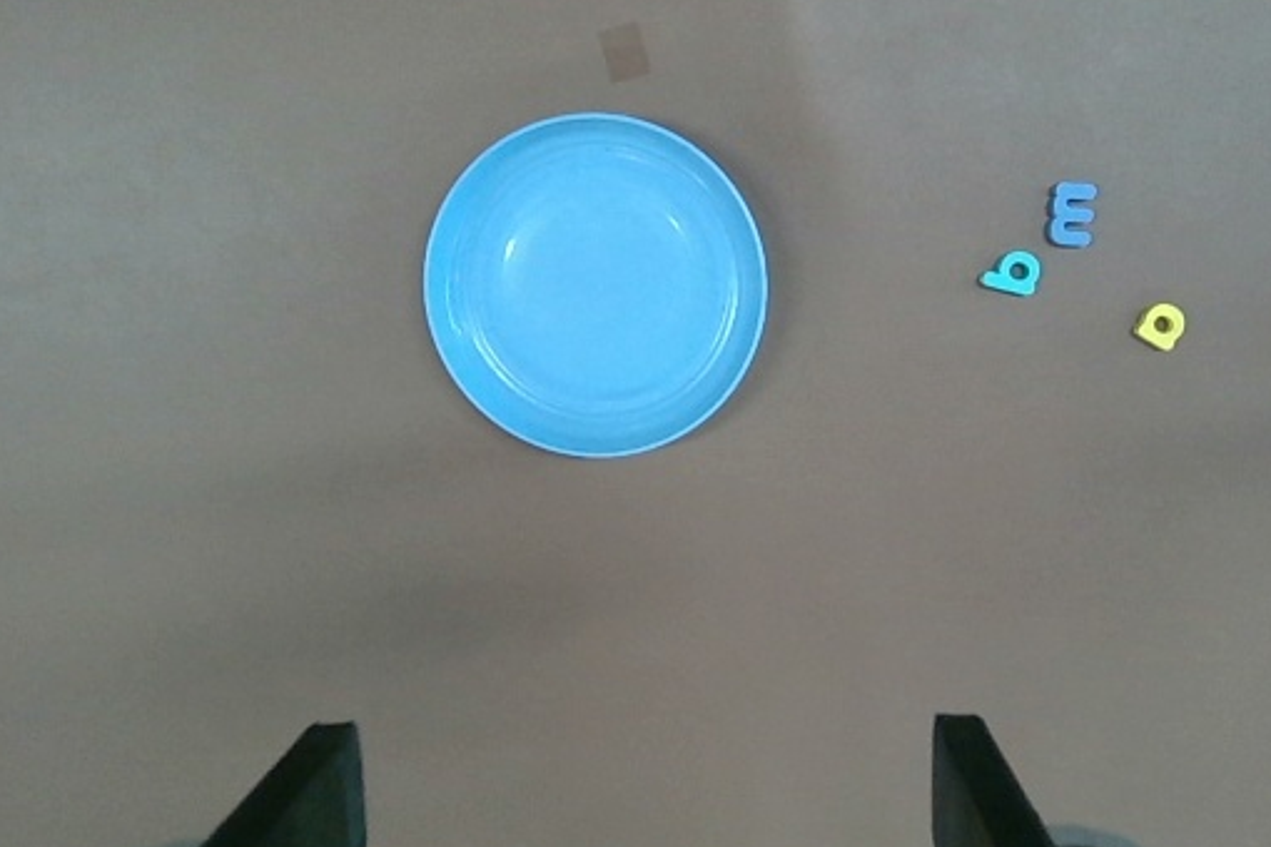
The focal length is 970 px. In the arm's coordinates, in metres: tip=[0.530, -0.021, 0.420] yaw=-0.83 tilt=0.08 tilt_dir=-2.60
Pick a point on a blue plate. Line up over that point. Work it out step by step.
Blue plate: pixel (596, 260)
Going straight down, the gripper lands at: (707, 361)
Gap right in the picture ≈ -0.064 m
Gap up in the picture ≈ 0.061 m
Picture right, in the arm's axes = (cos(yaw), sin(yaw)) = (cos(-0.83), sin(-0.83)) = (0.675, -0.738)
Picture up, in the arm's axes = (-sin(yaw), cos(yaw)) = (0.738, 0.675)
Move = gap right * picture right + gap up * picture up = -0.064 * (0.675, -0.738) + 0.061 * (0.738, 0.675) = (0.002, 0.088) m
New position = tip + move = (0.530, -0.021) + (0.002, 0.088) = (0.532, 0.067) m
Length of the move = sqrt(0.002^2 + 0.088^2) = 0.088 m
Lined up before moving (within 0.02 m)? 0.088 >= 0.02, so no
